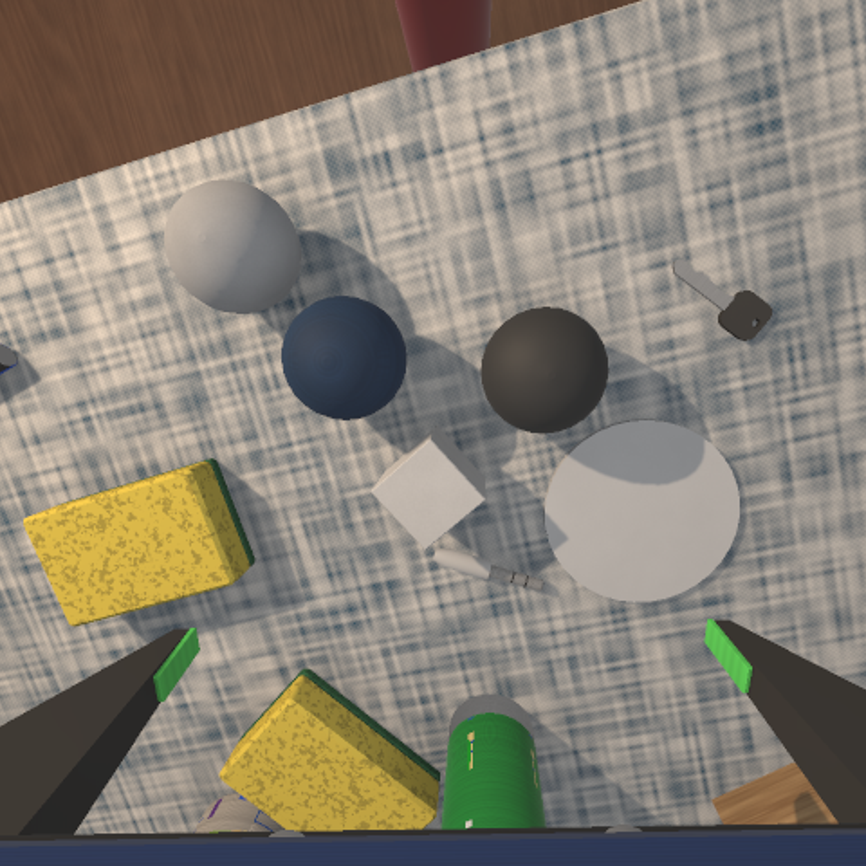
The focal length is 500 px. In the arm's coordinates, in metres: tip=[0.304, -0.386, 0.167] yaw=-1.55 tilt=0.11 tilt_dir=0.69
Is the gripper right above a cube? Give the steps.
Cube: at (432, 488)
Going straight down, the gripper lands at: (468, 458)
Offset right in the image ≈ -0.016 m
Offset up in the image ≈ -0.005 m
Image right, in the arm's axes = (cos(yaw), sin(yaw)) = (cos(-1.55), sin(-1.55)) = (0.021, -1.000)
Image up, in the arm's axes = (-sin(yaw), cos(yaw)) = (1.000, 0.021)
Move = offset right * image right + offset up * image up = -0.016 * (0.021, -1.000) + (-0.005) * (1.000, 0.021) = (-0.005, 0.016) m
New position = tip + move = (0.304, -0.386) + (-0.005, 0.016) = (0.299, -0.370) m
Distance to move = sqrt((-0.005)^2 + 0.016^2) = 0.017 m
Lined up (within 0.02 m)? 0.017 < 0.02, so yes
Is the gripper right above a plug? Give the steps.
Plug: at (484, 569)
Going straight down, the gripper lands at: (468, 458)
Offset right in the image ≈ 0.009 m
Offset up in the image ≈ -0.058 m
Image right, in the arm's axes = (cos(yaw), sin(yaw)) = (cos(-1.55), sin(-1.55)) = (0.021, -1.000)
Image up, in the arm's axes = (-sin(yaw), cos(yaw)) = (1.000, 0.021)
Move = offset right * image right + offset up * image up = 0.009 * (0.021, -1.000) + (-0.058) * (1.000, 0.021) = (-0.058, -0.010) m
New position = tip + move = (0.304, -0.386) + (-0.058, -0.010) = (0.246, -0.396) m
Distance to move = sqrt((-0.058)^2 + (-0.010)^2) = 0.059 m
Lined up (within 0.02 m)? 0.059 >= 0.02, so no
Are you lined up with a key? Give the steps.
Key: at (731, 307)
Going straight down, the gripper lands at: (468, 458)
Offset right in the image ≈ 0.128 m
Offset up in the image ≈ 0.075 m
Image right, in the arm's axes = (cos(yaw), sin(yaw)) = (cos(-1.55), sin(-1.55)) = (0.021, -1.000)
Image up, in the arm's axes = (-sin(yaw), cos(yaw)) = (1.000, 0.021)
Move = offset right * image right + offset up * image up = 0.128 * (0.021, -1.000) + 0.075 * (1.000, 0.021) = (0.078, -0.126) m
New position = tip + move = (0.304, -0.386) + (0.078, -0.126) = (0.382, -0.512) m
Distance to move = sqrt(0.078^2 + (-0.126)^2) = 0.148 m
Lined up (within 0.02 m)? 0.148 >= 0.02, so no
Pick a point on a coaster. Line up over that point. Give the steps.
Coaster: at (641, 509)
Going straight down, the gripper lands at: (468, 458)
Offset right in the image ≈ 0.090 m
Offset up in the image ≈ -0.026 m
Image right, in the arm's axes = (cos(yaw), sin(yaw)) = (cos(-1.55), sin(-1.55)) = (0.021, -1.000)
Image up, in the arm's axes = (-sin(yaw), cos(yaw)) = (1.000, 0.021)
Move = offset right * image right + offset up * image up = 0.090 * (0.021, -1.000) + (-0.026) * (1.000, 0.021) = (-0.024, -0.091) m
New position = tip + move = (0.304, -0.386) + (-0.024, -0.091) = (0.280, -0.477) m
Distance to move = sqrt((-0.024)^2 + (-0.091)^2) = 0.094 m
Lined up before moving (within 0.02 m)? 0.094 >= 0.02, so no
